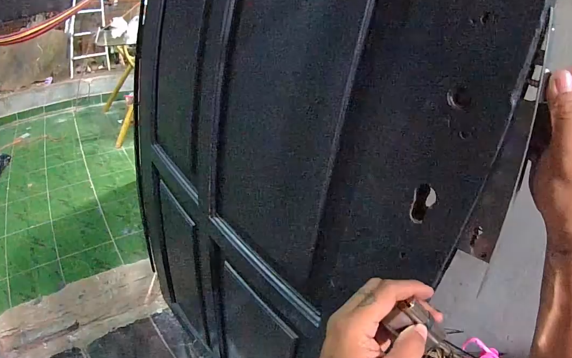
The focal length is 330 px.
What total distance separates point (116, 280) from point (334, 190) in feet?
4.00

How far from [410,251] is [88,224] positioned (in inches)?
66.50

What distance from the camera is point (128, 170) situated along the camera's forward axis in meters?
2.03

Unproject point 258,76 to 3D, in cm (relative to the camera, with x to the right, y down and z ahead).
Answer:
(-3.8, -12.7, 40.5)

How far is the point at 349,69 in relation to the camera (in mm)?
292

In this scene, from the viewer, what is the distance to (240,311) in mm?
634

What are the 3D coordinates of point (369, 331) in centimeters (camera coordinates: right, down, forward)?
(5.4, 10.7, 21.1)

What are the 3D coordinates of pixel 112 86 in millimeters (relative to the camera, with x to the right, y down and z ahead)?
(-1664, -835, 2713)

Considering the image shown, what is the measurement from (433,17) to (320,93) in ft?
0.47

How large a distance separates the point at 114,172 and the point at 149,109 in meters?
1.41

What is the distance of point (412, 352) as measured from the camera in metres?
0.20

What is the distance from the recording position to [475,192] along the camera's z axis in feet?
0.71

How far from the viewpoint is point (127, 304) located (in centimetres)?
113.0

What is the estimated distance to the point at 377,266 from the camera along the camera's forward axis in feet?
1.03

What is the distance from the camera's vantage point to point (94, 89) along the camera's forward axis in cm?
269.6

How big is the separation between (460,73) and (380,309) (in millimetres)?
181

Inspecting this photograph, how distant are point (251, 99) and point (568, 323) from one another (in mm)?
432

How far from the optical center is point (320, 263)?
0.39 meters
